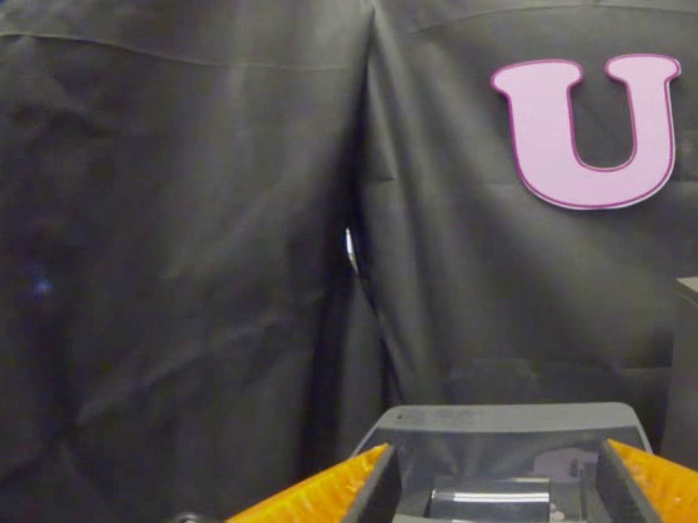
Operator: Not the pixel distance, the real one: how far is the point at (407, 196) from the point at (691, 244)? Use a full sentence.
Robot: The segment joining the point at (407, 196) and the point at (691, 244) has a length of 18.9 inches.
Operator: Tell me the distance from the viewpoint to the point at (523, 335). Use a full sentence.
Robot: In this image, the depth of the point at (523, 335) is roughly 25.5 inches.
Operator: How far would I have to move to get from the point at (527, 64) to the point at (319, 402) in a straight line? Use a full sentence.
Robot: The estimated distance from the point at (319, 402) to the point at (527, 64) is 26.8 inches.
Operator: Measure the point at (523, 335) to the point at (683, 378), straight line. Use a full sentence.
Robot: Measured point to point, the point at (523, 335) and the point at (683, 378) are 13.6 inches apart.
